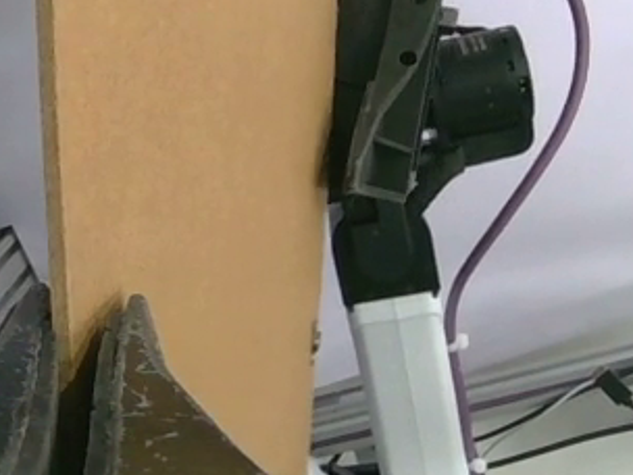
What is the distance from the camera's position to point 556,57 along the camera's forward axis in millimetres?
841

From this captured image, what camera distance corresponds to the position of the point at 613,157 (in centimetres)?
87.1

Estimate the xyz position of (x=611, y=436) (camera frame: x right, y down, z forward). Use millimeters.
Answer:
(287, 199, 989)

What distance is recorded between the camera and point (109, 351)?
112 mm

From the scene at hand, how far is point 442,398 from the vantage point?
0.580 meters

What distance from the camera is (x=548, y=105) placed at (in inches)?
33.65

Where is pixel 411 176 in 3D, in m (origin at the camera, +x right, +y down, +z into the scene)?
(0.042, -0.029, 0.436)

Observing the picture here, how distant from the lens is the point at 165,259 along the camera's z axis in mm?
154

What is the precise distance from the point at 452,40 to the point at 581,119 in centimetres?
38.4

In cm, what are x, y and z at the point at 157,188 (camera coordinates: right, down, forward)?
(-2.6, -0.8, 14.6)

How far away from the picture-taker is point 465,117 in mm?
510

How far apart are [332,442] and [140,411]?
84.9cm

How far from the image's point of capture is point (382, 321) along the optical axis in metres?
0.555

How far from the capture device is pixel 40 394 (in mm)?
95
